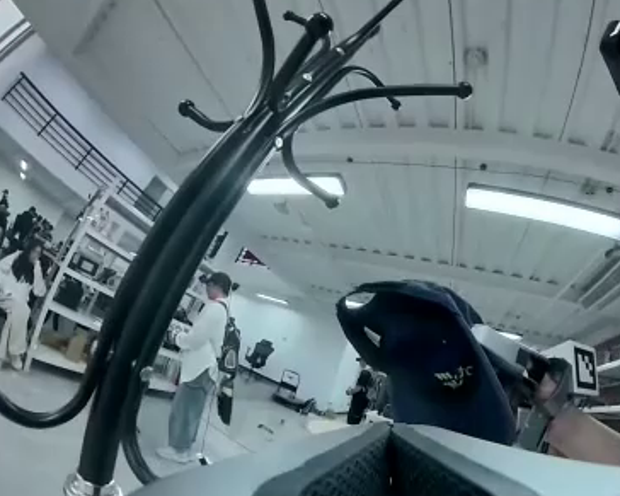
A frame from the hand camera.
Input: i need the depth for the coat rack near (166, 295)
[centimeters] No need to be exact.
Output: about 20cm
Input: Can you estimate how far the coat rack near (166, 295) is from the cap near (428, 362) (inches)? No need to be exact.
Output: about 11in
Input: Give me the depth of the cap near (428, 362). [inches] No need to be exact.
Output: about 10in
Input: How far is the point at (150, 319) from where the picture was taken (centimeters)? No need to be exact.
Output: about 19cm
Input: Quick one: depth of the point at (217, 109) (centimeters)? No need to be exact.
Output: about 245cm
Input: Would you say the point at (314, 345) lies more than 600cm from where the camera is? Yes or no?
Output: no
